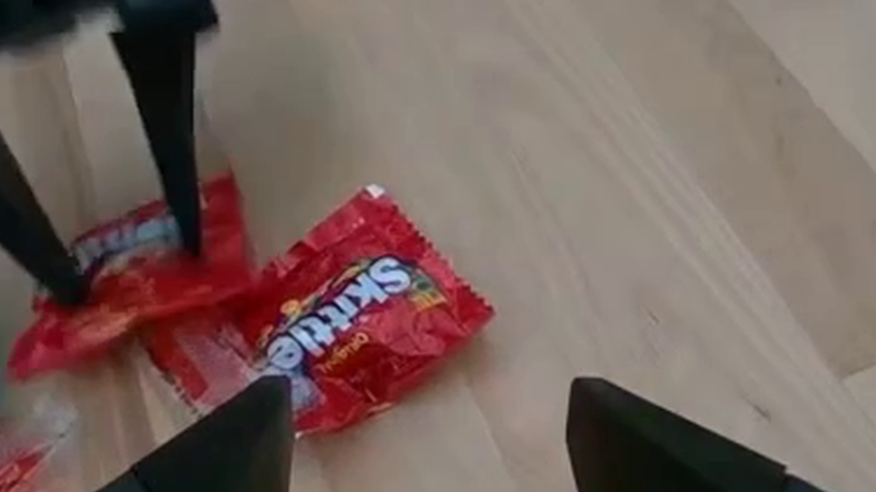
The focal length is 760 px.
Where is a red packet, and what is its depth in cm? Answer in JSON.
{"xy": [357, 308], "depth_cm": 21.9}
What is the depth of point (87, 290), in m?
0.234
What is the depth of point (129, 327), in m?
0.226
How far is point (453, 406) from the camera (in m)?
0.219
